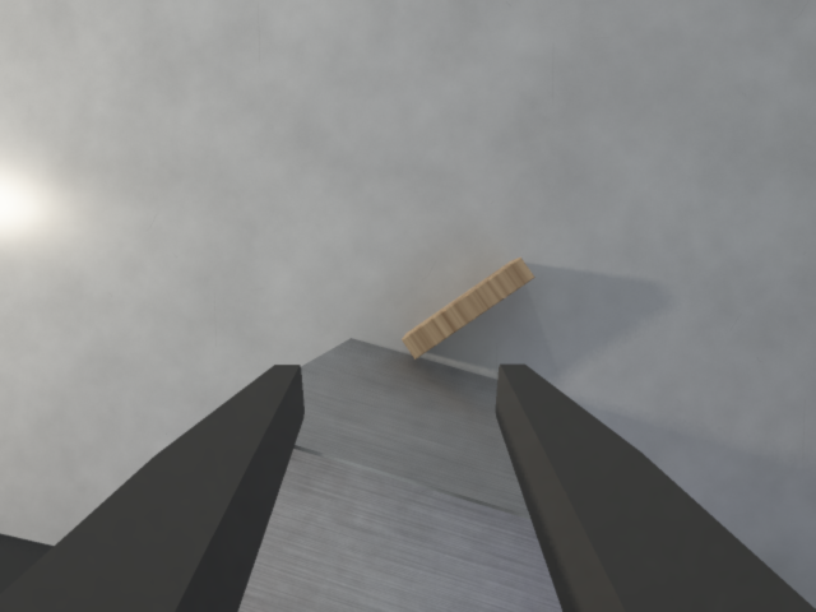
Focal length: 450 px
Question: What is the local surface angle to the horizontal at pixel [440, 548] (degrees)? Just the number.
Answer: 0

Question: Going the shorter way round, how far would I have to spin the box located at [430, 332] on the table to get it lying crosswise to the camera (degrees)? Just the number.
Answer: 35

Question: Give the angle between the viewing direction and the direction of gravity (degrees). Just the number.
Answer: 5

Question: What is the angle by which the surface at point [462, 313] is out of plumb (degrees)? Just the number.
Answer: 90

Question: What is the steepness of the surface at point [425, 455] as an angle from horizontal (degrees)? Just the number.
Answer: 90

